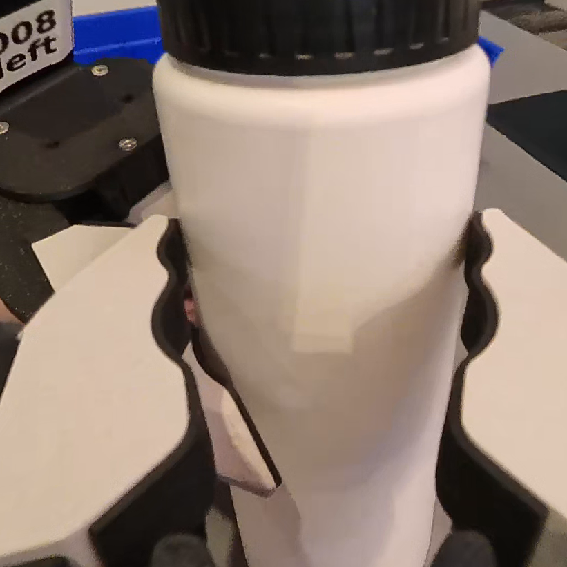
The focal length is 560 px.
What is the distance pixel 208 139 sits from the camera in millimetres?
96

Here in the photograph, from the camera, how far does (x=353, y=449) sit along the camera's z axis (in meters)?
0.138

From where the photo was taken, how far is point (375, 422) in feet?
0.439

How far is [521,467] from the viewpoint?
0.069 m

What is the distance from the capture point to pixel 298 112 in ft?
0.286

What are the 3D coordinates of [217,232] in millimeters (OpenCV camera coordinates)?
(-12, -11, 110)

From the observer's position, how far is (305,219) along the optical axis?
0.099 m

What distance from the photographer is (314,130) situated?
0.088 m

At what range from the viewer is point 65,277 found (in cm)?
15.6

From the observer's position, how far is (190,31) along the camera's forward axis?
89mm
